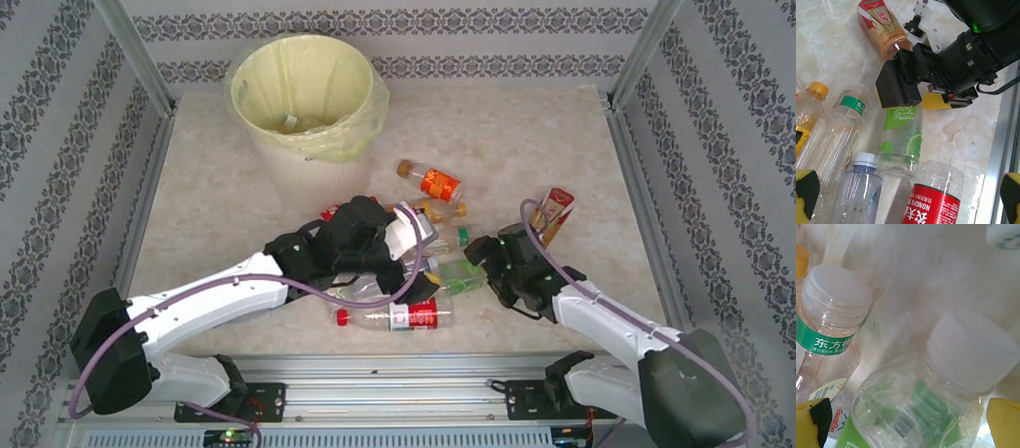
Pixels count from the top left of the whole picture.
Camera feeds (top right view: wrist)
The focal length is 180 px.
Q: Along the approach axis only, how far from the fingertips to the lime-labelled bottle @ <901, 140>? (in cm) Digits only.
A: 13.5
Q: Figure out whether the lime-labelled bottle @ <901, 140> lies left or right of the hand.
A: left
